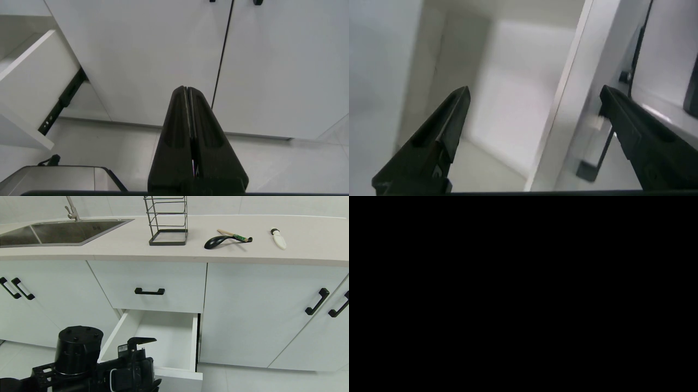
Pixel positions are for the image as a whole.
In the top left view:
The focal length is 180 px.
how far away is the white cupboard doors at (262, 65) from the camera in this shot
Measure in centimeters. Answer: Its depth is about 43.8 centimeters.
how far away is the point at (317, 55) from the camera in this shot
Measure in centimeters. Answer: Its depth is about 39.6 centimeters.
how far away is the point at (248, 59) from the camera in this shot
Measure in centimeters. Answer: Its depth is about 43.1 centimeters.
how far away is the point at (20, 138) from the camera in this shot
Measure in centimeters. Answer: Its depth is about 38.9 centimeters.
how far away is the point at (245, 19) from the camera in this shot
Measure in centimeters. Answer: Its depth is about 35.9 centimeters.
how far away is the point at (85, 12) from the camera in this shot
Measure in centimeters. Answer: Its depth is about 38.4 centimeters.
